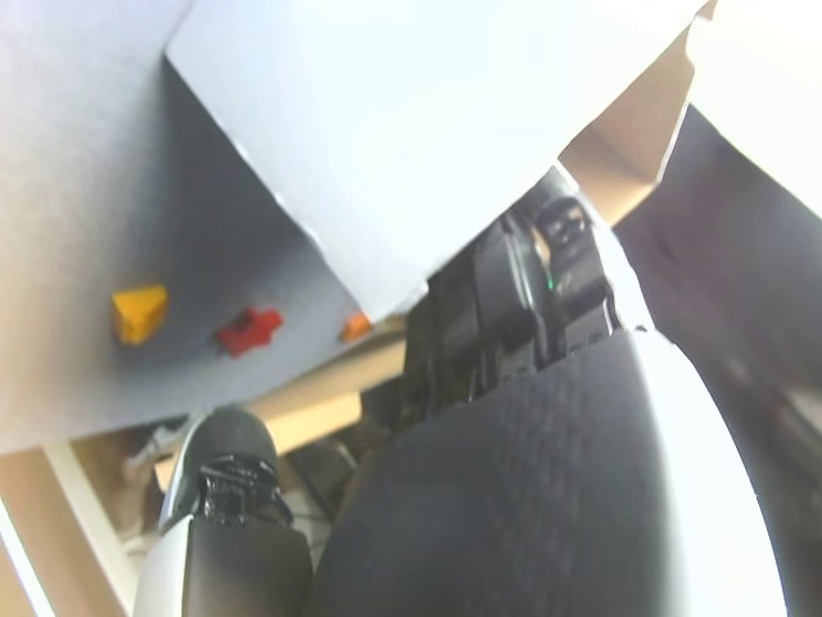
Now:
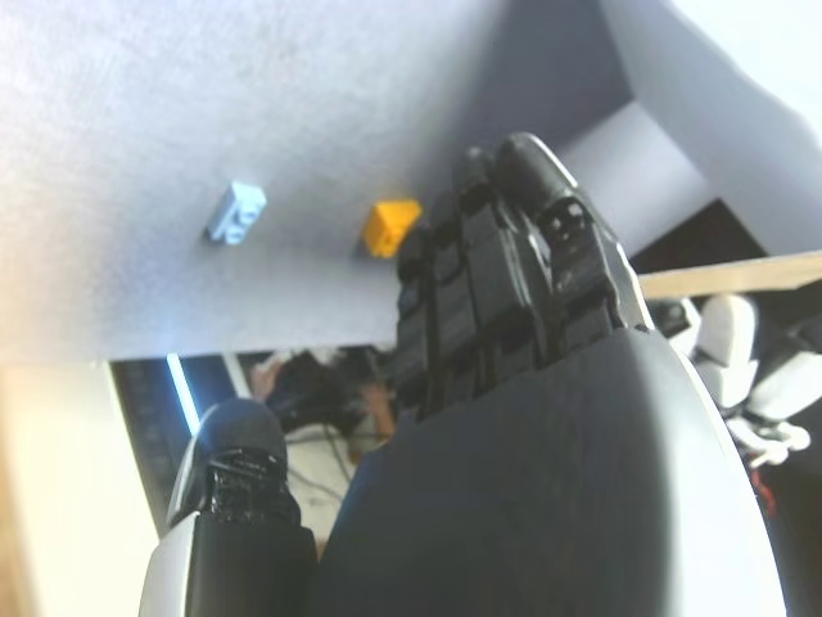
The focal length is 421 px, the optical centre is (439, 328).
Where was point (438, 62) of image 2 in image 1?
[111, 181]
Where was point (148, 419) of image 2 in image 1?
out of view
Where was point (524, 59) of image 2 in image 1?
[212, 166]
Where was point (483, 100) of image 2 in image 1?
[187, 200]
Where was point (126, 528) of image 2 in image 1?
out of view
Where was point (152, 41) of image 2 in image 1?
out of view
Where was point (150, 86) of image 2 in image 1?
out of view
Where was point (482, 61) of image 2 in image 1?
[162, 173]
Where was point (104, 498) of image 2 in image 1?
out of view
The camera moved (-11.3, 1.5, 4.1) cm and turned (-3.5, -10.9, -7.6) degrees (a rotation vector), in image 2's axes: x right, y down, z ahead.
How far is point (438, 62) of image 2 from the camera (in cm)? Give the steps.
Match in image 1: (111, 181)
Lens distortion: small
Corrected for the turn = (111, 181) rotated by (3.5, 10.9, 7.6) degrees = (239, 136)
Shift in x = 239 − 438 = -199 px
Pixels from centre = 239 − 439 = -200 px
Depth = (focal length × move right − pixels from centre × move ahead) / shift = (421 × (-11.3) − (-200) × 4.1) / (-199) = (-4757.3 − (-820)) / (-199) = -3937.3 / (-199) = 19.8 cm
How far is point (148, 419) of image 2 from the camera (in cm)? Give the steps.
Match in image 1: out of view, so can't triangulate
Depth ≈ 47.2 cm
